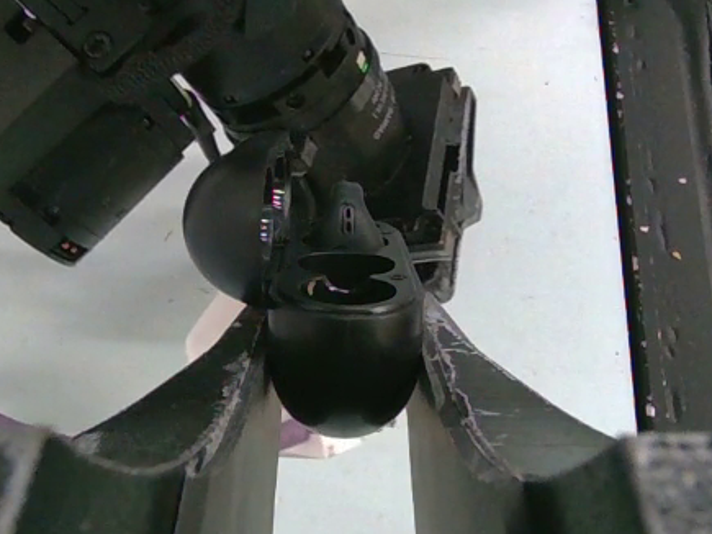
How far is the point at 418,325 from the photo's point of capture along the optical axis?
0.111m

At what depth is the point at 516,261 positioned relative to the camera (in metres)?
0.374

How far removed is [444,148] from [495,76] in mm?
175

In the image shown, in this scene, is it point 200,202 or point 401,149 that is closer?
point 200,202

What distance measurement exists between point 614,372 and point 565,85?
0.168 metres

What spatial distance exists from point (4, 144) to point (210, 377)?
0.101 meters

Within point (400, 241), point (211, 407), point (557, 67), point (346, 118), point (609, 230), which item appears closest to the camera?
point (211, 407)

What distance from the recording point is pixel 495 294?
1.208 feet

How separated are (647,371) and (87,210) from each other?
0.920ft

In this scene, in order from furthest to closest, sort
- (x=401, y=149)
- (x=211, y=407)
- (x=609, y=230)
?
(x=609, y=230)
(x=401, y=149)
(x=211, y=407)

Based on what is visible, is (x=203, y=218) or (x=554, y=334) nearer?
(x=203, y=218)

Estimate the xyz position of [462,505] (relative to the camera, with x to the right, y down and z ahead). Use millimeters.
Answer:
(10, 22, 68)

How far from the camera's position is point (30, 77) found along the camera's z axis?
16.3cm

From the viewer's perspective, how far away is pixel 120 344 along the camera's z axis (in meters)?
0.361

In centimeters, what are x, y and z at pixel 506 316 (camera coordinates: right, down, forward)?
(7.7, 2.5, 36.4)

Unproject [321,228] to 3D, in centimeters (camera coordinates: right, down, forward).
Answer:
(-0.6, -0.7, 12.1)

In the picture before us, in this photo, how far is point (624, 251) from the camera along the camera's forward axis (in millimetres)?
378

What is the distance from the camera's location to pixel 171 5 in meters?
0.165

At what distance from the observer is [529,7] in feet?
1.399

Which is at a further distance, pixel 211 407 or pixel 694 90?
pixel 694 90

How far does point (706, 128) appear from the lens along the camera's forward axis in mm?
395

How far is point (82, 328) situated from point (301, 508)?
0.469 feet

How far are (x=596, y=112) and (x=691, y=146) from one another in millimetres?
55
